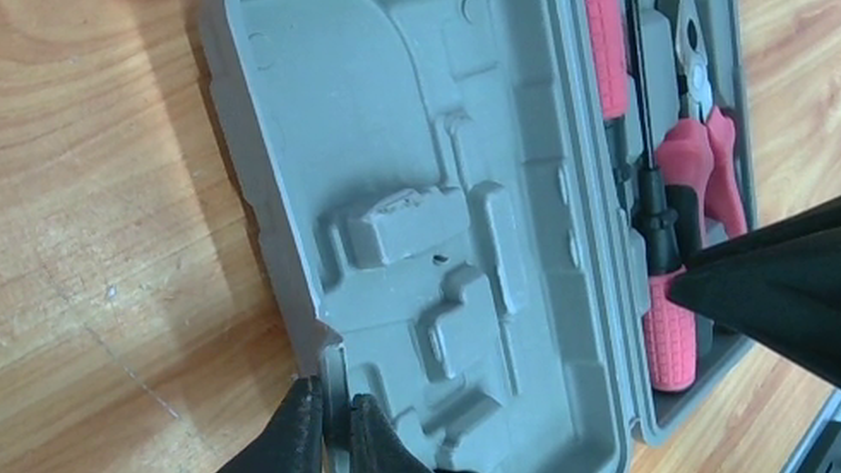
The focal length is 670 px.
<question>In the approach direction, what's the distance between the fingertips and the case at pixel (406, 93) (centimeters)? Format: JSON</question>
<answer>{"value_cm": 9.5}</answer>
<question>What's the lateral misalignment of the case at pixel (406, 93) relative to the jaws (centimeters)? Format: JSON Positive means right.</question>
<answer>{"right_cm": 1.8}</answer>
